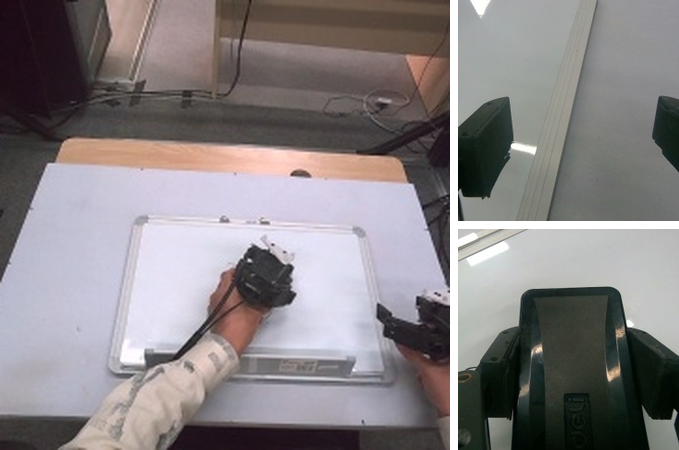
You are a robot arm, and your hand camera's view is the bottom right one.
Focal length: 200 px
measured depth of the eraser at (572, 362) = 0.080 metres
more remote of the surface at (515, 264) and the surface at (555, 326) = the surface at (515, 264)
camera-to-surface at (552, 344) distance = 0.083 metres
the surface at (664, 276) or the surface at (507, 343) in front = the surface at (507, 343)
